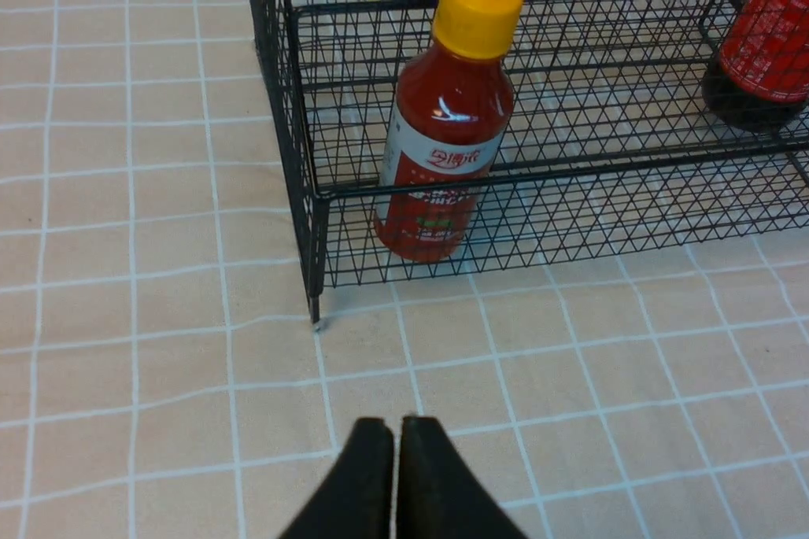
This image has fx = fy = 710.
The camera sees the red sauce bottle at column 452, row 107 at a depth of 0.294m.
